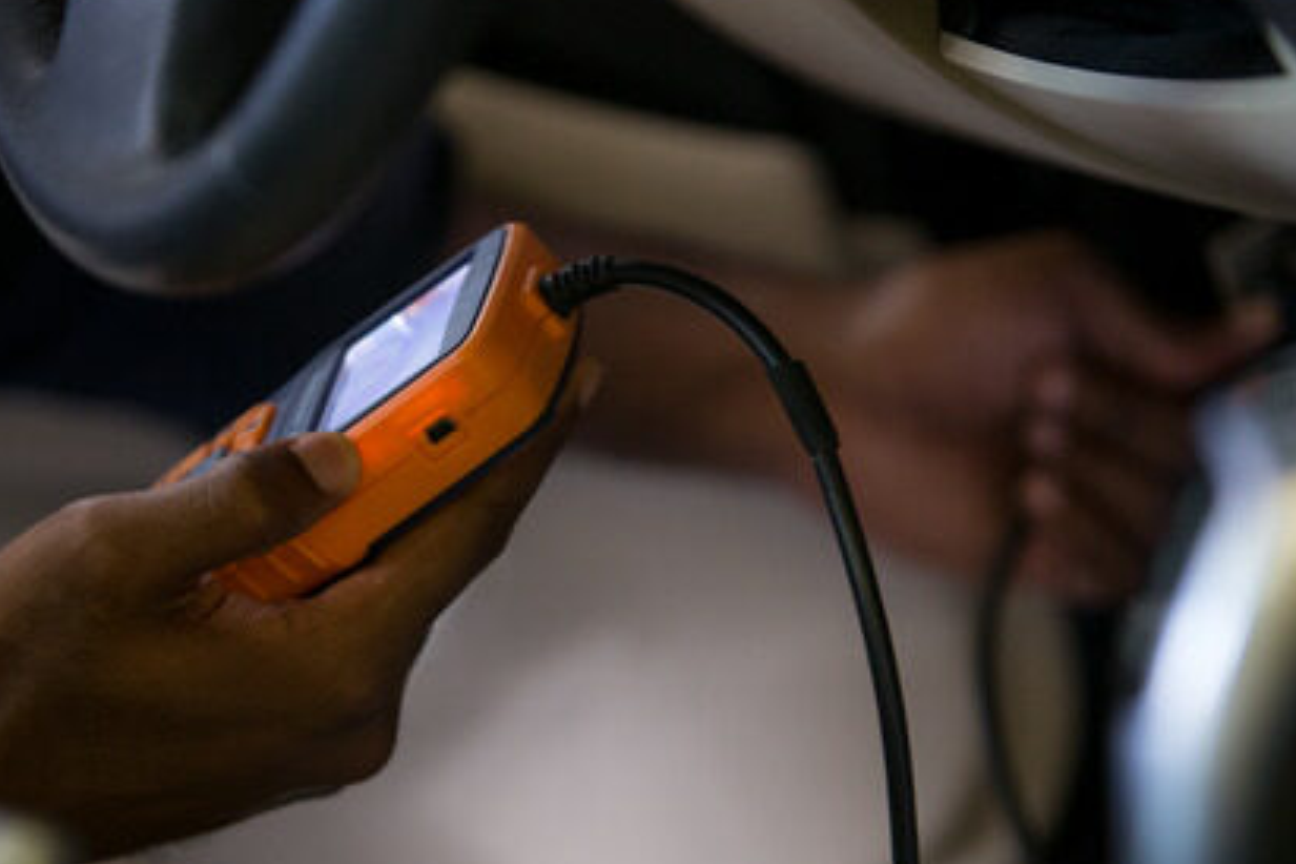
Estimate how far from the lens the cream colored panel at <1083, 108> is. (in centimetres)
89
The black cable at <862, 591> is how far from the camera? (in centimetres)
94
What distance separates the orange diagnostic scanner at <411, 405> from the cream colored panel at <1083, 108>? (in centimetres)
22
